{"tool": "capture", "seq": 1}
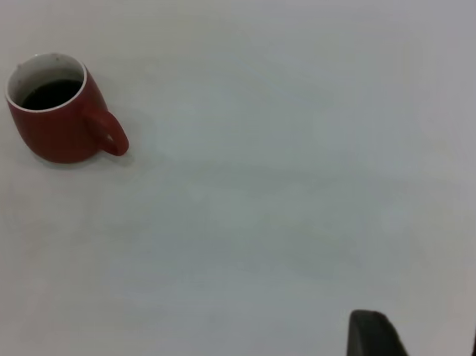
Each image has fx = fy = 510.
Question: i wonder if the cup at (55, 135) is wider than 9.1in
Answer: Nope.

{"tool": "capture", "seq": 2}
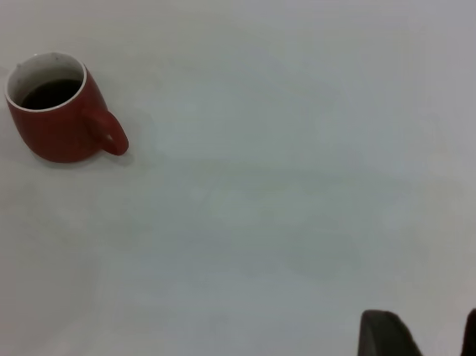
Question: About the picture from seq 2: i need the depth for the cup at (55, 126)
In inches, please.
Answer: 20.3in or so.

